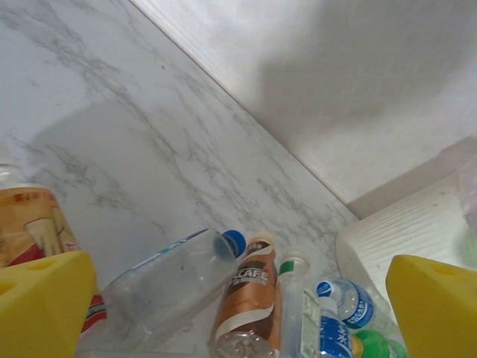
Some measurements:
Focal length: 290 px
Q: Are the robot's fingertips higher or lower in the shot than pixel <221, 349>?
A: Higher.
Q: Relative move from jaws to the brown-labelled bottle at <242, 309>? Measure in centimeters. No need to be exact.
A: Right: 0cm; down: 16cm; forward: 10cm.
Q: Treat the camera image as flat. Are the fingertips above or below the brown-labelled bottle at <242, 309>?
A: Above.
